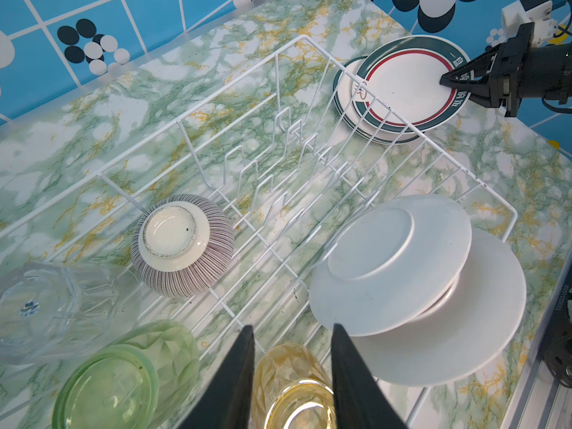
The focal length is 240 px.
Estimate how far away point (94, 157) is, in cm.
33.8
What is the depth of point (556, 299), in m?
0.36
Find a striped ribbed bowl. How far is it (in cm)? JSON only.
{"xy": [185, 282], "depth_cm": 24.7}
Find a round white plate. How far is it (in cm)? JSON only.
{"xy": [437, 349], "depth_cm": 18.5}
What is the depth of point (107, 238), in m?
0.30
